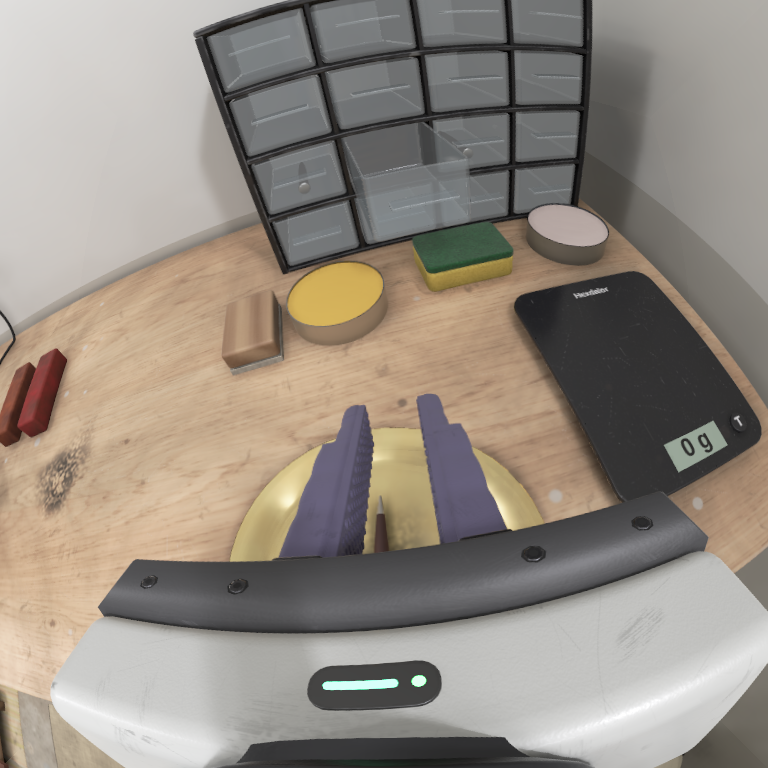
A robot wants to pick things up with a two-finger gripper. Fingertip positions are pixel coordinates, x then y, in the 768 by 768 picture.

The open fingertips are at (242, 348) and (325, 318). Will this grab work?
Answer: No

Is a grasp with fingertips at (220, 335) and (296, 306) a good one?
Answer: Yes

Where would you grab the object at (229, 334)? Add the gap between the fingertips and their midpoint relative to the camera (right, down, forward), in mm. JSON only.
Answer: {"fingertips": [[219, 352], [295, 326]], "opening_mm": 84, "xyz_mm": [-128, -45, 382]}

